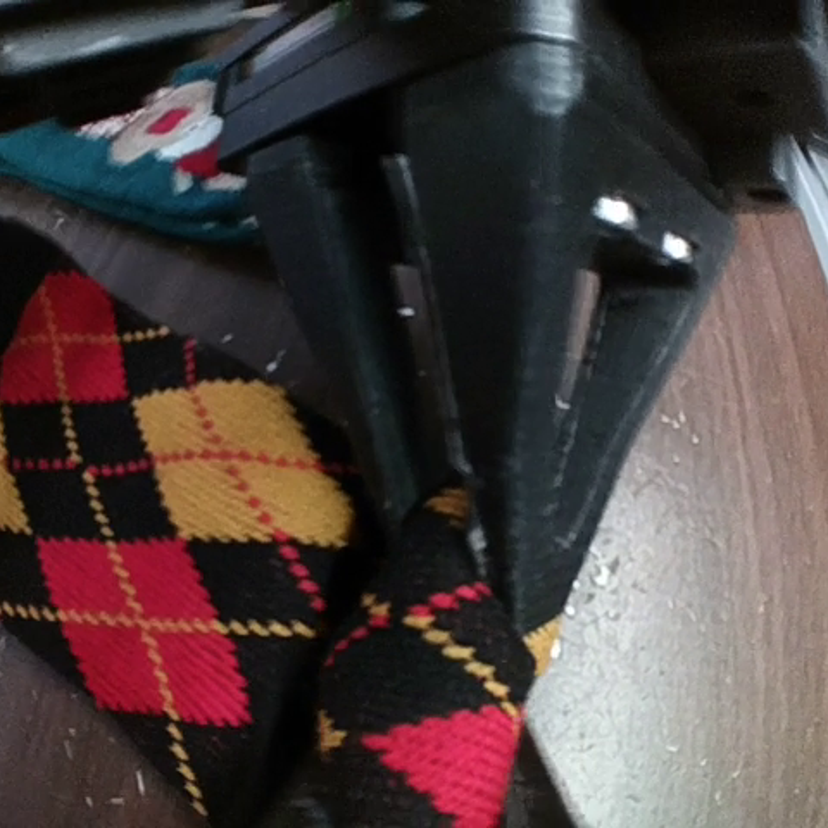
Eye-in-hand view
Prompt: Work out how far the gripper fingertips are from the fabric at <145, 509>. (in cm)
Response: 6.7 centimetres

